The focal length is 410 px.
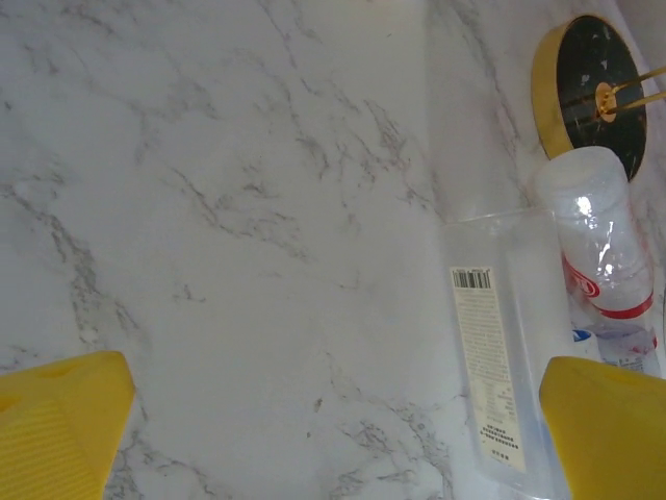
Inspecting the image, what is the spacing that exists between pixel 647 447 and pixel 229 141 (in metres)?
0.192

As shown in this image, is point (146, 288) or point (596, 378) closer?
point (596, 378)

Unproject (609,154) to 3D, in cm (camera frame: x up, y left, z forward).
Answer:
(6.5, -19.2, 27.9)

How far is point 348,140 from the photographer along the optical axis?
0.786 feet

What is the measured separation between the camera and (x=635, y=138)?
1.243ft

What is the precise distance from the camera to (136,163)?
0.596ft

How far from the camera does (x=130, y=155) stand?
180mm

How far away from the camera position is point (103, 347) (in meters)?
0.172

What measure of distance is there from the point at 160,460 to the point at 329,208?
0.485 feet

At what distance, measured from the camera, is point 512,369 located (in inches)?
9.31

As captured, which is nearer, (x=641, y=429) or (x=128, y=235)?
(x=641, y=429)

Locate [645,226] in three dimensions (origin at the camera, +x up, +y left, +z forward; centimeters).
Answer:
(2.3, -33.1, 42.5)

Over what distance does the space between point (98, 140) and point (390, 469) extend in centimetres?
23.5

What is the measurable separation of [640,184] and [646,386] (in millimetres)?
446

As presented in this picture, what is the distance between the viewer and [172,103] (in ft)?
0.626

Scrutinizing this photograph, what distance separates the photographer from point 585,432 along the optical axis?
0.267ft

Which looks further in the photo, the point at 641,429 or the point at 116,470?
the point at 116,470

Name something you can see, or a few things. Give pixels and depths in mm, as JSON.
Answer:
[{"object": "barcode label", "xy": [500, 354], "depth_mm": 240}]
